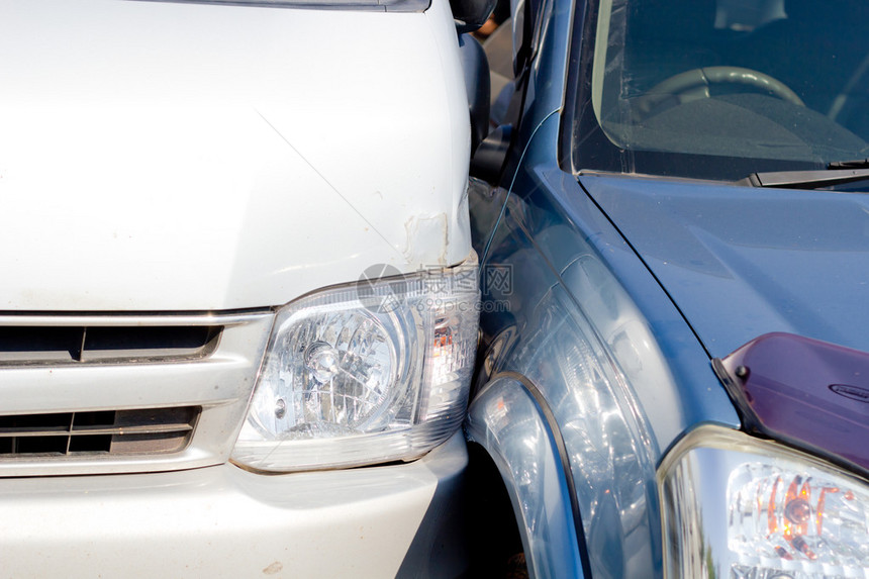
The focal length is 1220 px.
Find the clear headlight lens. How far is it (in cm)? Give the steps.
Pixel: (364, 374)
Edges: (232, 459), (477, 299)
Size in pixels = √((477 − 232)² + (459 − 299)²) = 293 px
Physical size ≈ 42.0 cm
Distance = focal length × physical size ÷ size in pixels = 1220 × 42.0 ÷ 293 = 174.9 cm
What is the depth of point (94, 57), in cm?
170.1
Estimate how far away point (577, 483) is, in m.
1.616
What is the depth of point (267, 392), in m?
1.706
